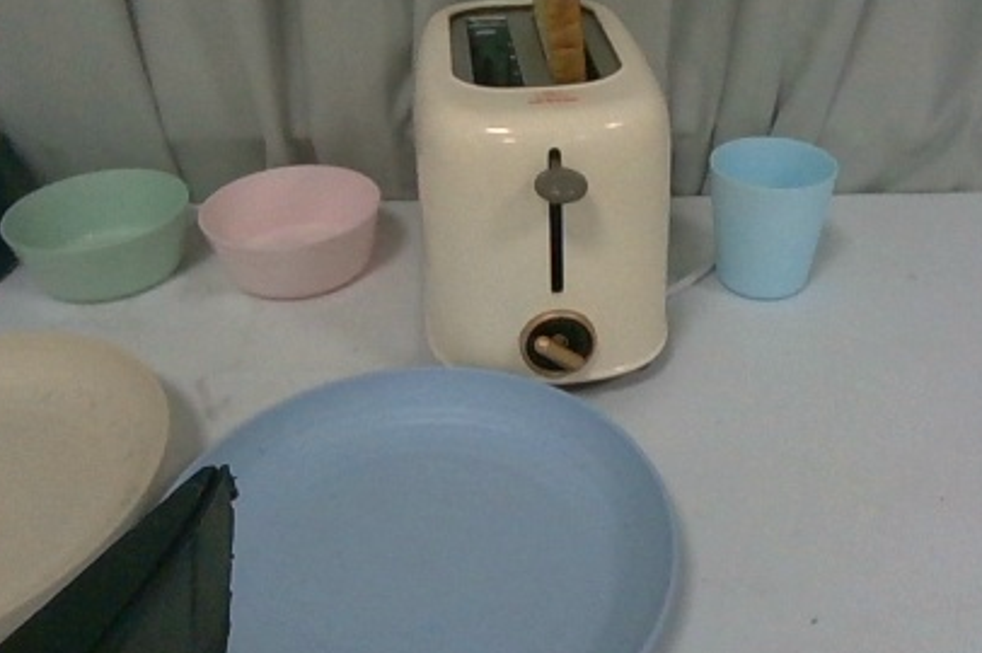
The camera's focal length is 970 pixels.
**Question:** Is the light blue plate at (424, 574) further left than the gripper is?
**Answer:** yes

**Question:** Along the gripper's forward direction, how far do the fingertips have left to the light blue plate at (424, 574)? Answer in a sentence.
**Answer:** Depth-wise, along the approach, the light blue plate at (424, 574) lies in front of the fingers by 21.5 centimetres.

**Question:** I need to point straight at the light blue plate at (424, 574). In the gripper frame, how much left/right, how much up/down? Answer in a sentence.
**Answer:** In the end effector's frame, pointing the fingers straight at the light blue plate at (424, 574) calls for a shift of 4.5 centimetres left and 25.7 centimetres down.

